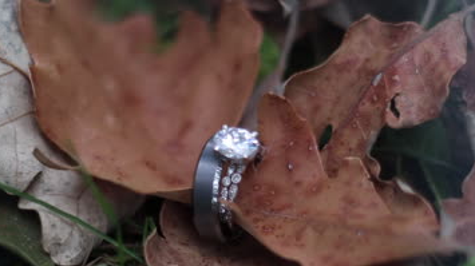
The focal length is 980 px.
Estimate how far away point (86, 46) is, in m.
0.224
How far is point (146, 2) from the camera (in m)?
0.273
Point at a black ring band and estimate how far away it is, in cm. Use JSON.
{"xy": [208, 194], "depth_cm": 20.7}
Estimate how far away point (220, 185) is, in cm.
20.8
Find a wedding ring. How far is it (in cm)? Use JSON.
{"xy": [221, 179], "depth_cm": 20.8}
